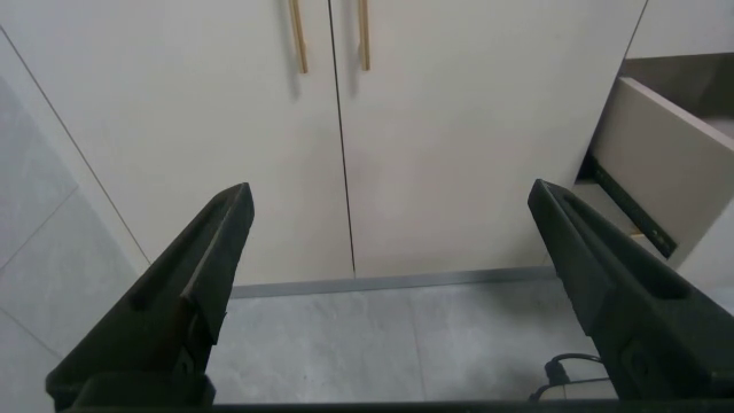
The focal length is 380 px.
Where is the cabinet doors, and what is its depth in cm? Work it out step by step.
Pixel: (460, 137)
Edge pixels: (344, 138), (590, 138)
Size in pixels = 590 - 344 = 246 px
Physical size ≈ 40.5 cm
Distance from the camera = focal length · physical size / size in pixels = 380 · 40.5 / 246 = 62.6 cm
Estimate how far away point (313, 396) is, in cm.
73.3
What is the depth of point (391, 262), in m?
0.790
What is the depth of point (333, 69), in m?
0.523
